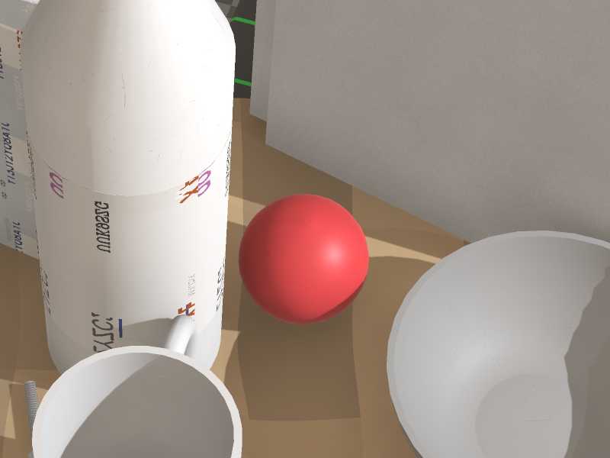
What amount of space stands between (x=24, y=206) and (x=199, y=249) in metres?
0.12

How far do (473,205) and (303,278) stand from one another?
3.86 inches

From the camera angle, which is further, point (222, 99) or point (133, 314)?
point (133, 314)

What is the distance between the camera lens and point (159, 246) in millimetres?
661

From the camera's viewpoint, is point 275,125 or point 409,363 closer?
point 409,363

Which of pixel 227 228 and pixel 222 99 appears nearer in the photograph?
pixel 222 99

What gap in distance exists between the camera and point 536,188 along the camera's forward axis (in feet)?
2.51

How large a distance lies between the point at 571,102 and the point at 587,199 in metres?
0.06

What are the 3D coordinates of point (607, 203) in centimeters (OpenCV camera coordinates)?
(12.8, -1.1, 74.7)

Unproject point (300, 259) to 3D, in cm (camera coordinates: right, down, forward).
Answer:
(-0.2, 1.3, 74.1)

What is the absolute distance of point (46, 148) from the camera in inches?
24.77

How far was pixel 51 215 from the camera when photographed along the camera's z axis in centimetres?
66.3

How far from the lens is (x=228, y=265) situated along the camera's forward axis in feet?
2.62

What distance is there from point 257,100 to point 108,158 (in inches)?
9.06

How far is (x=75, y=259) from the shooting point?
67.3cm

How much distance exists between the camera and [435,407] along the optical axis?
74.9 centimetres

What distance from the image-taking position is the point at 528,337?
77.6cm
